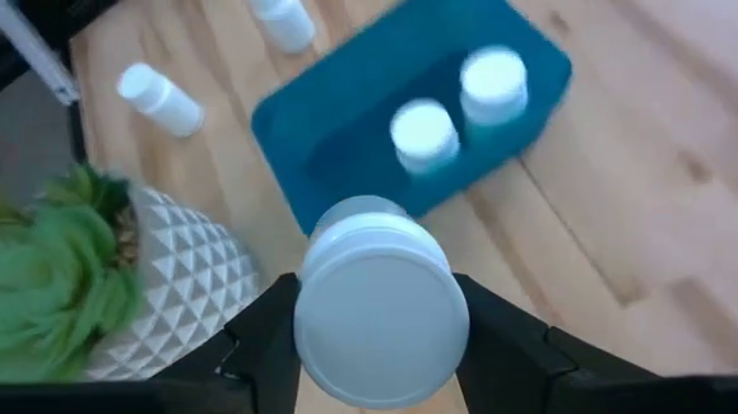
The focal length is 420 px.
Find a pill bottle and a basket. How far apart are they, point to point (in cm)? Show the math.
Pill bottle: pixel (381, 312), depth: about 8.3 cm
Basket: pixel (319, 128), depth: about 35.0 cm
Gap in the image plane: about 10.4 cm
Depth gap = 35.0 - 8.3 = 26.7 cm
Total distance = sqrt(gap in the image plane^2 + depth gap^2) = sqrt(10.4^2 + 26.7^2) = 28.7 cm
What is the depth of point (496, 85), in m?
0.237
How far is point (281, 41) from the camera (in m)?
0.384
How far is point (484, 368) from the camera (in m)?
0.081
